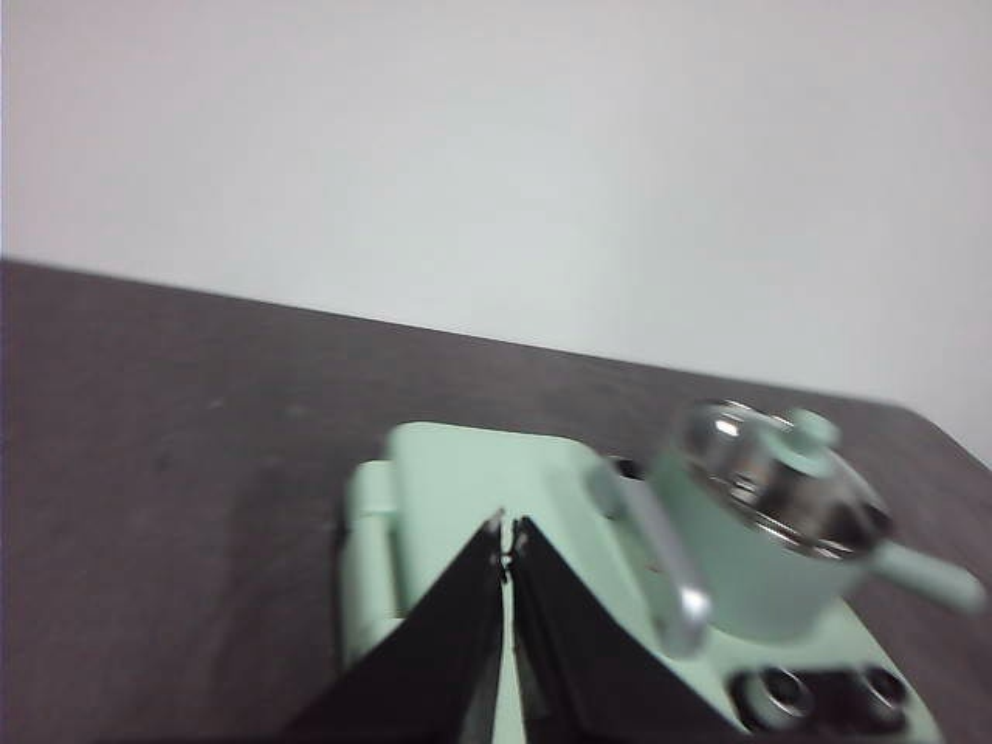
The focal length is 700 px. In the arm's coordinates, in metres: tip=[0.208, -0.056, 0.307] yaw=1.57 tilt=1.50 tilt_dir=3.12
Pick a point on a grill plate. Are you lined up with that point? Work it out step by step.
Grill plate: pixel (467, 495)
Going straight down, the gripper lands: below the image
Gap right in the image ≈ 0.023 m
Gap up in the image ≈ 0.273 m
Image right, in the arm's axes = (cos(yaw), sin(yaw)) = (cos(1.57), sin(1.57)) = (0.001, 1.000)
Image up, in the arm's axes = (-sin(yaw), cos(yaw)) = (-1.000, 0.001)
Move = gap right * image right + gap up * image up = 0.023 * (0.001, 1.000) + 0.273 * (-1.000, 0.001) = (-0.273, 0.023) m
Target = tip + move = (0.208, -0.056) + (-0.273, 0.023) = (-0.065, -0.033) m
Distance to move = sqrt((-0.273)^2 + 0.023^2) = 0.274 m
Lined up (within 0.02 m)? 0.274 >= 0.02, so no
